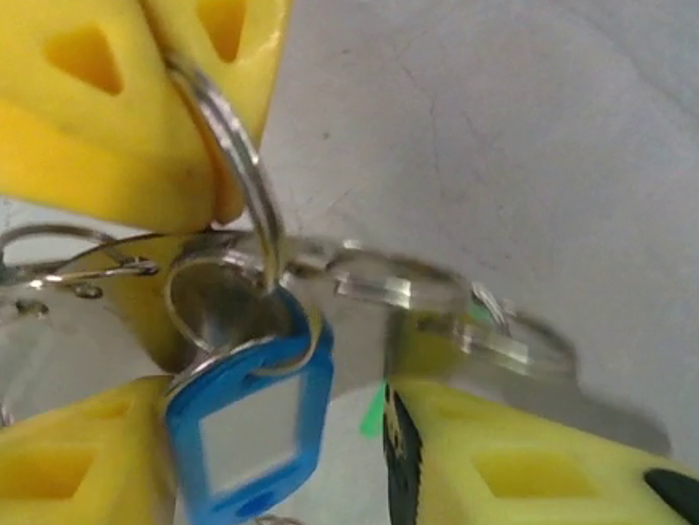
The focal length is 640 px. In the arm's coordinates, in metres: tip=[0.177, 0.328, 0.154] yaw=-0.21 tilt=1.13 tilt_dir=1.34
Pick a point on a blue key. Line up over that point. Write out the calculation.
Blue key: pixel (248, 435)
Spot straight below the gripper: (283, 409)
Offset right in the picture ~ -0.005 m
Offset up in the picture ~ -0.004 m
Picture right, in the arm's axes = (cos(yaw), sin(yaw)) = (cos(-0.21), sin(-0.21)) = (0.978, -0.208)
Picture up, in the arm's axes = (-sin(yaw), cos(yaw)) = (0.208, 0.978)
Move = offset right * picture right + offset up * picture up = -0.005 * (0.978, -0.208) + (-0.004) * (0.208, 0.978) = (-0.006, -0.003) m
New position = tip + move = (0.177, 0.328) + (-0.006, -0.003) = (0.171, 0.325) m
Distance to move = sqrt((-0.006)**2 + (-0.003)**2) = 0.007 m
Already lined up (within 0.02 m)? 0.007 < 0.02, so yes
